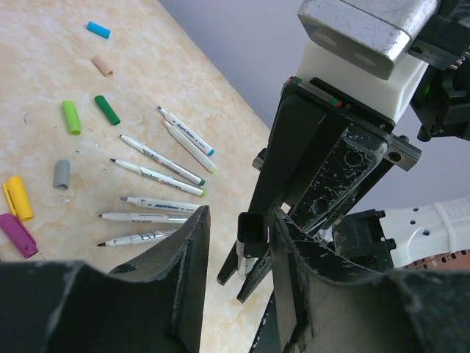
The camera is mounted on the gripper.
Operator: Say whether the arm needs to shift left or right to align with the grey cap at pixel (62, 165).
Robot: From what I can see, left.
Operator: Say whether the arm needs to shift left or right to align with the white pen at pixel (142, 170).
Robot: From what I can see, left.
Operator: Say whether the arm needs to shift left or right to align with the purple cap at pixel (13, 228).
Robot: From what I can see, left.
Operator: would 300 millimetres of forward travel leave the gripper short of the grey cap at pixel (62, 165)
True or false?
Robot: False
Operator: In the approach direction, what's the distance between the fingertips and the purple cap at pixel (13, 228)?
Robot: 3.7 centimetres from the fingertips.
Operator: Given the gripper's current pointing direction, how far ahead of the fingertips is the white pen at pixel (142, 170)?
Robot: Approximately 15.3 centimetres.
